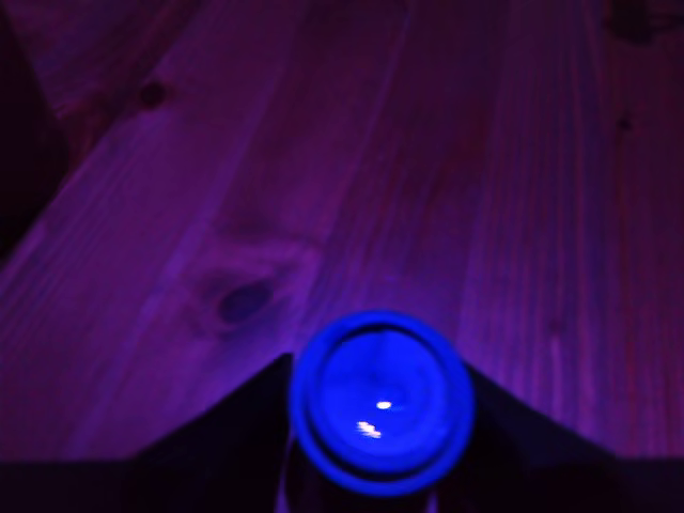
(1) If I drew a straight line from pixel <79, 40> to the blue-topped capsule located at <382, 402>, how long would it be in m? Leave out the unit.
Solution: 0.205
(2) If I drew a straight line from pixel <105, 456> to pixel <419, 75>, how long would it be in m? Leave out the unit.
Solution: 0.179
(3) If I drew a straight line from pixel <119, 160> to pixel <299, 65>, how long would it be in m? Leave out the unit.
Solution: 0.084
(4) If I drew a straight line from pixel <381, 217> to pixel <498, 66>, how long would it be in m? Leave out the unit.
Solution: 0.099
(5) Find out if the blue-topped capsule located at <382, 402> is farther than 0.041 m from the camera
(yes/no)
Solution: yes
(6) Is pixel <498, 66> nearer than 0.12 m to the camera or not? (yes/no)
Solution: no
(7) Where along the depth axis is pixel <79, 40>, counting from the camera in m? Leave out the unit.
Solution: 0.206
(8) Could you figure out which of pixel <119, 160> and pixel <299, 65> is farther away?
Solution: pixel <299, 65>
